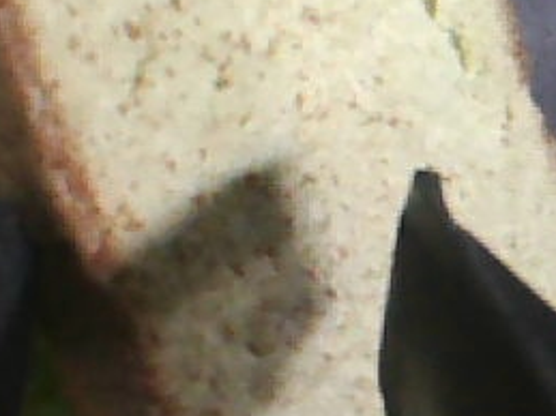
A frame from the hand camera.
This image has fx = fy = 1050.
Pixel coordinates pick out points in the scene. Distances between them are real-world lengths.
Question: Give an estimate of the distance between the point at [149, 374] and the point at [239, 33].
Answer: 1.8 in

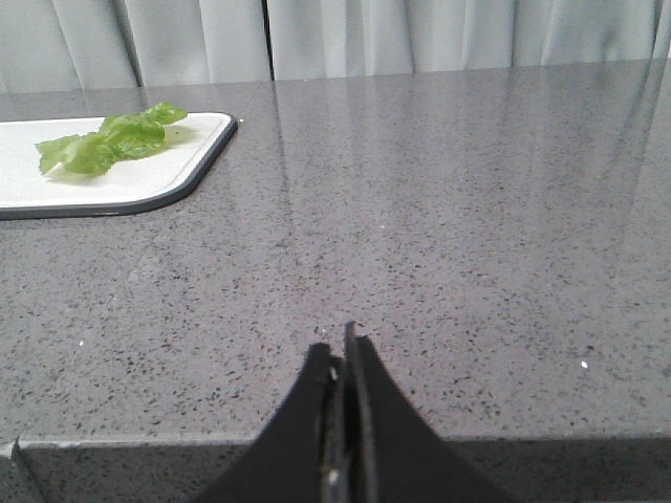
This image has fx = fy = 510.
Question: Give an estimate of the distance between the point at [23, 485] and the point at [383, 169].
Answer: 12.2 in

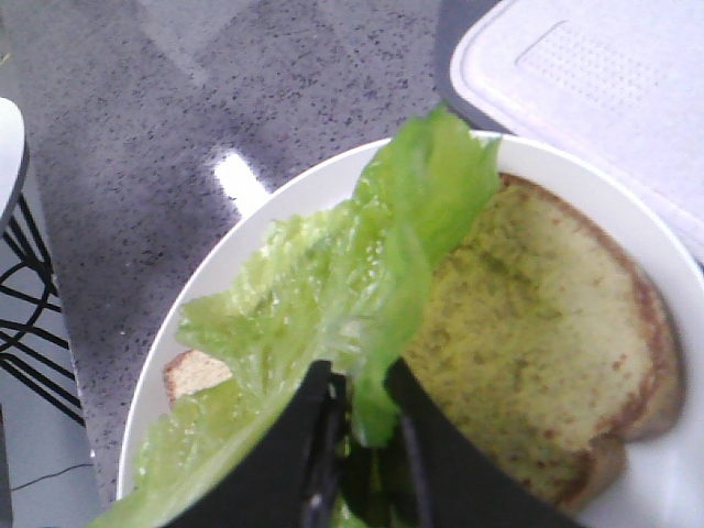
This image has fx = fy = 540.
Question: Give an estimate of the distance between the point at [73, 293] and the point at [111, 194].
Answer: 2.4 in

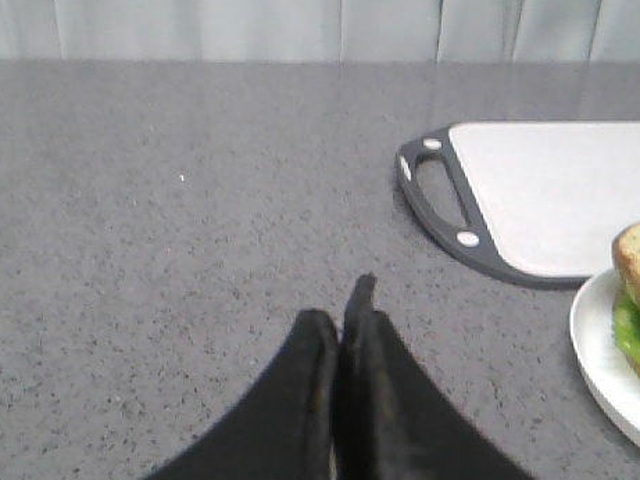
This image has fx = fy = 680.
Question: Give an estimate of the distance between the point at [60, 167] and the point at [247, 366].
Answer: 11.4 in

